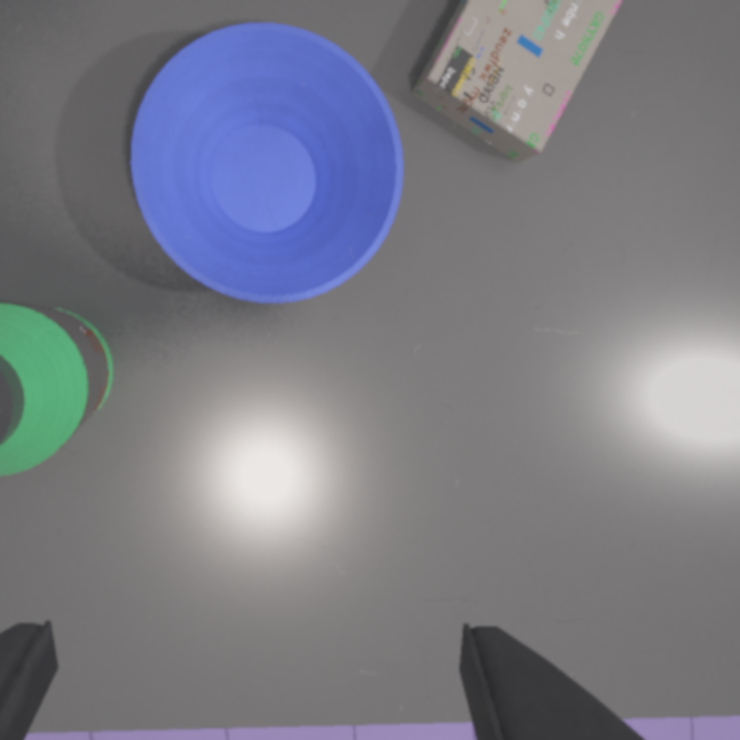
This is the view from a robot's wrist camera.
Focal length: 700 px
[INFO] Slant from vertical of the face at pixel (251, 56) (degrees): 46 deg
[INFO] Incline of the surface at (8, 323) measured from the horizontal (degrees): 63 deg
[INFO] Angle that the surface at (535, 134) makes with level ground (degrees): 1 deg
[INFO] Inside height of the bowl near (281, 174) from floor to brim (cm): 2.6 centimeters
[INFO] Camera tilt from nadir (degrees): 15 deg
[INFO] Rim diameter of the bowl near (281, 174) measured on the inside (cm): 9.9 centimeters
